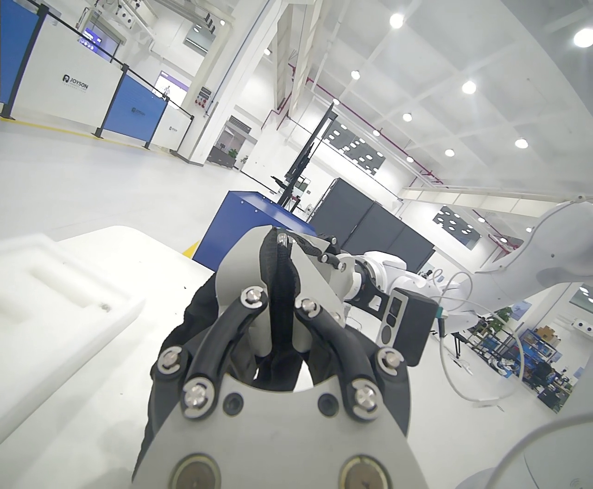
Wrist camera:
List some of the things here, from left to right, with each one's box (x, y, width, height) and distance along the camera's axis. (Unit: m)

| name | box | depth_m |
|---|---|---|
| blue barrier panel | [104, 75, 62, 67] | 3.814 |
| white barrier panel | [151, 103, 40, 47] | 5.004 |
| blue metal cabinet | [193, 191, 123, 80] | 0.671 |
| black folding screen | [309, 179, 125, 93] | 4.137 |

